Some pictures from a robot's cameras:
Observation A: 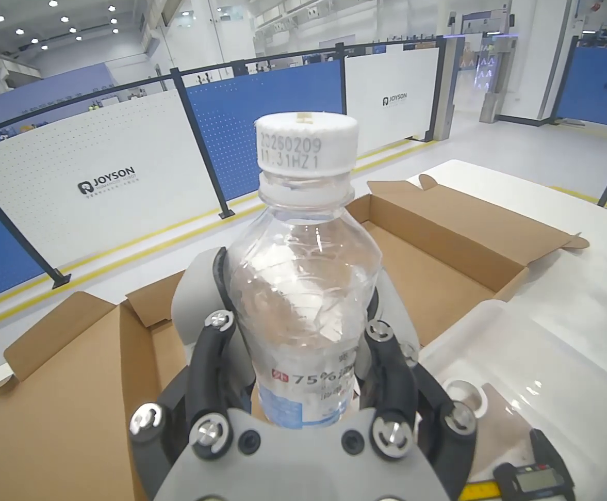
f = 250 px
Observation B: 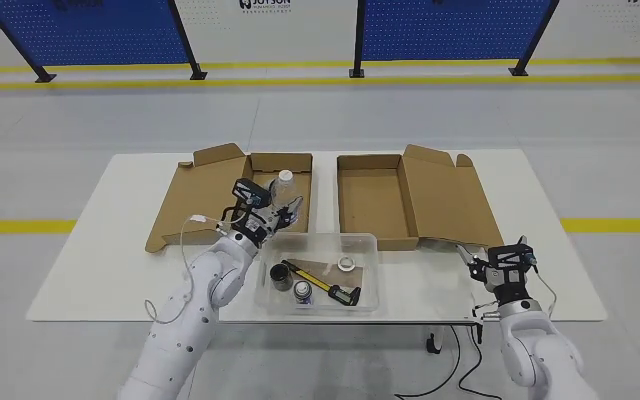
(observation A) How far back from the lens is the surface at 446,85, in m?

2.95 metres

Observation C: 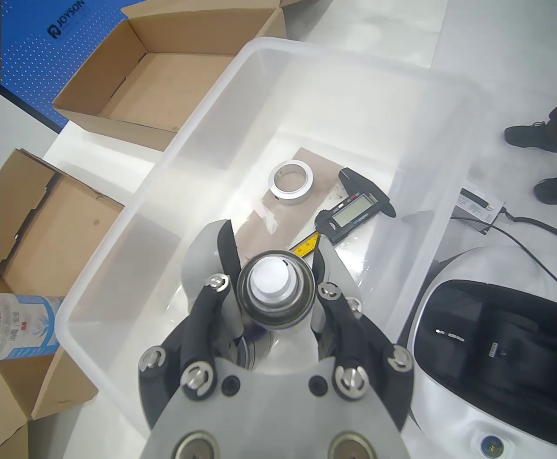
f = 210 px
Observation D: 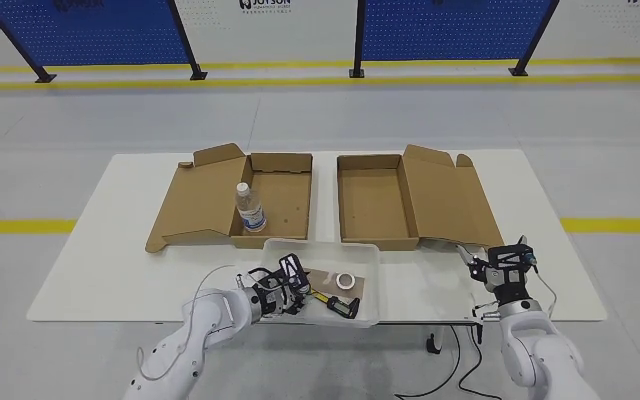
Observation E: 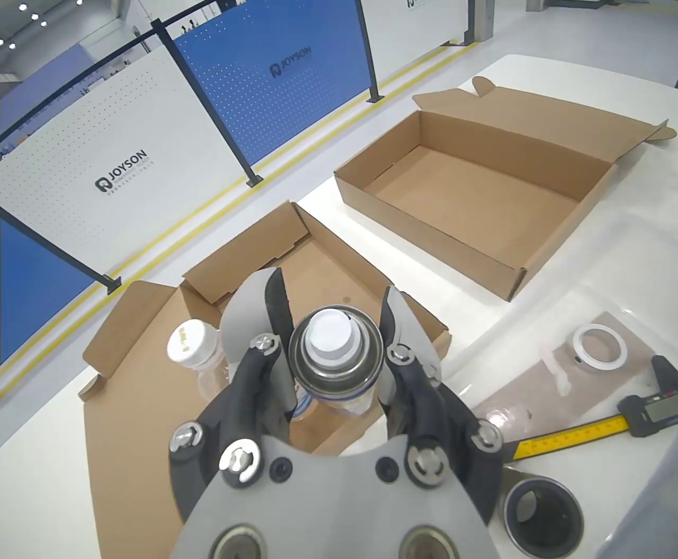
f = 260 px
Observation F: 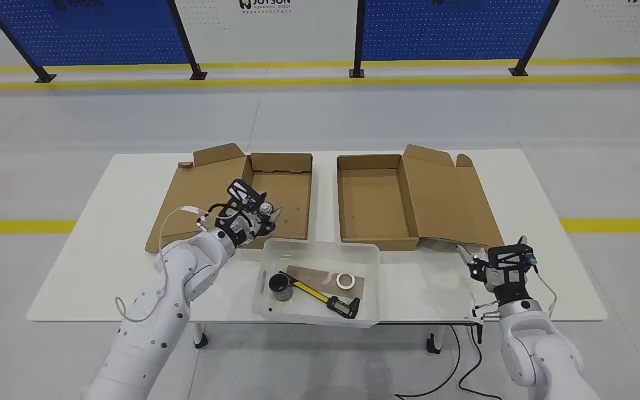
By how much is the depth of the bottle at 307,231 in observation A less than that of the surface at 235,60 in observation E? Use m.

1.60 metres

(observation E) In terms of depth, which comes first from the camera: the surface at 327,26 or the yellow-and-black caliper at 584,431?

the yellow-and-black caliper at 584,431

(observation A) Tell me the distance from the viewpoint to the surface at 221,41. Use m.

2.69 metres

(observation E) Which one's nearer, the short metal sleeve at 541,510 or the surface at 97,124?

the short metal sleeve at 541,510

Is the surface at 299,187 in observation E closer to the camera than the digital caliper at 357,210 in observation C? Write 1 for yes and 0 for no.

0

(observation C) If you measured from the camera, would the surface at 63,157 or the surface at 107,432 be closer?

the surface at 107,432

